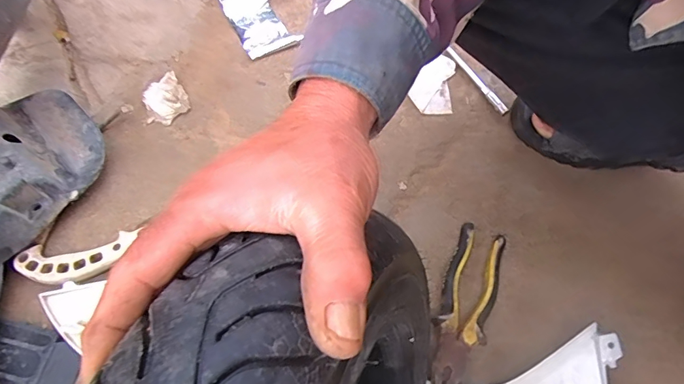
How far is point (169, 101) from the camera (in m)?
0.59
